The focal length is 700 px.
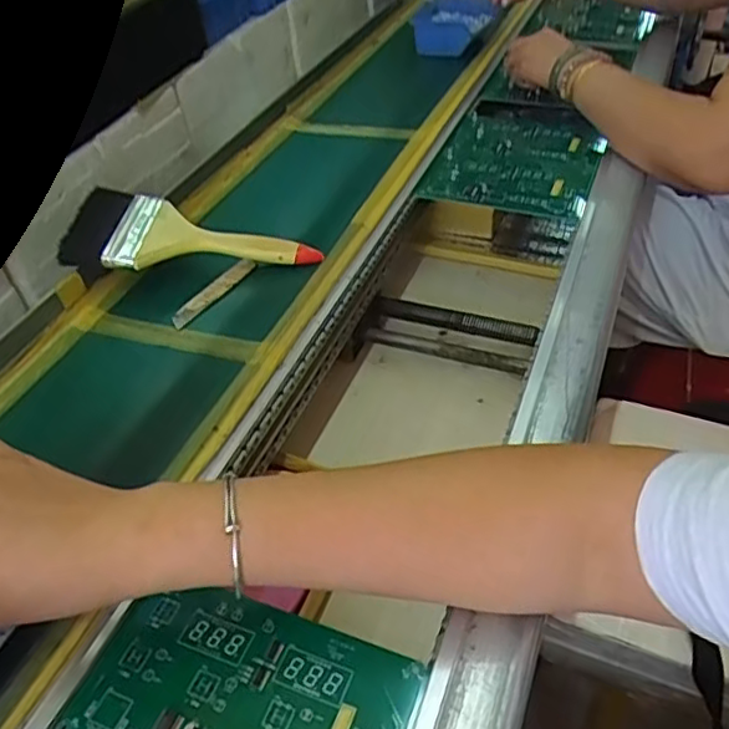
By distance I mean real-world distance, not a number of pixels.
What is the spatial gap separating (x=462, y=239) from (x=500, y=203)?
13.3cm

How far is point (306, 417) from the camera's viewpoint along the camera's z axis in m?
0.698

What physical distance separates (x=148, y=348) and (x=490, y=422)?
0.317m

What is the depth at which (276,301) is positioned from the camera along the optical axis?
24.10 inches

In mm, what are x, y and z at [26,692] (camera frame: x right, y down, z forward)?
(-178, 173, 368)

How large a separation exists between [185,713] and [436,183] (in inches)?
24.81

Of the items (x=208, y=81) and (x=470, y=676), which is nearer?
(x=470, y=676)

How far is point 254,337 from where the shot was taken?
579 millimetres

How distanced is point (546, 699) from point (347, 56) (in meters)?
0.976

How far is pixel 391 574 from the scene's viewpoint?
13.82 inches

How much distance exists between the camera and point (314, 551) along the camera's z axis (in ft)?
1.133

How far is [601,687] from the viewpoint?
64.7cm

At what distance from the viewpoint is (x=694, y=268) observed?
100.3cm

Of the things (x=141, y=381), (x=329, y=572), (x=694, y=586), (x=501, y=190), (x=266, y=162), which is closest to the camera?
(x=694, y=586)

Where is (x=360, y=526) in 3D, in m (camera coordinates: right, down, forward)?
(-0.002, 0.080, 0.344)

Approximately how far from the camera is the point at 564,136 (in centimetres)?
94.1

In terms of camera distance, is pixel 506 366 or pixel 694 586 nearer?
pixel 694 586

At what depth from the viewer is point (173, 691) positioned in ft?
1.225

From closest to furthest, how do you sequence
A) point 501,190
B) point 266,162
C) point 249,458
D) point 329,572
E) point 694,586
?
1. point 694,586
2. point 329,572
3. point 249,458
4. point 501,190
5. point 266,162

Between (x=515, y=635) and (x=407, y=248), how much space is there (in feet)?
1.991

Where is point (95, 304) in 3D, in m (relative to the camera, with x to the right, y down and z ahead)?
(-0.244, -0.055, 0.633)

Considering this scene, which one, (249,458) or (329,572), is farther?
(249,458)

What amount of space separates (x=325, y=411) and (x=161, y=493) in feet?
1.152
